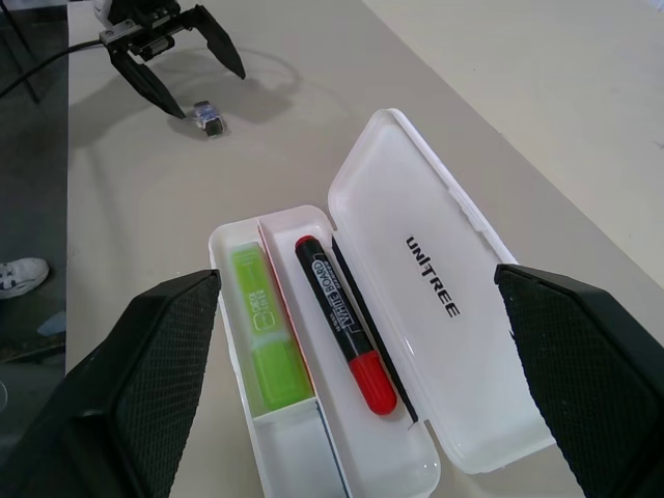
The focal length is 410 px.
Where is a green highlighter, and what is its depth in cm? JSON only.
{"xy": [282, 376], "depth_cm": 22.6}
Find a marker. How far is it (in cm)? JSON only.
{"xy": [363, 358], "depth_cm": 23.0}
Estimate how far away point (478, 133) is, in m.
0.389
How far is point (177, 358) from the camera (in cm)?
7.4
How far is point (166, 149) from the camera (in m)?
0.363
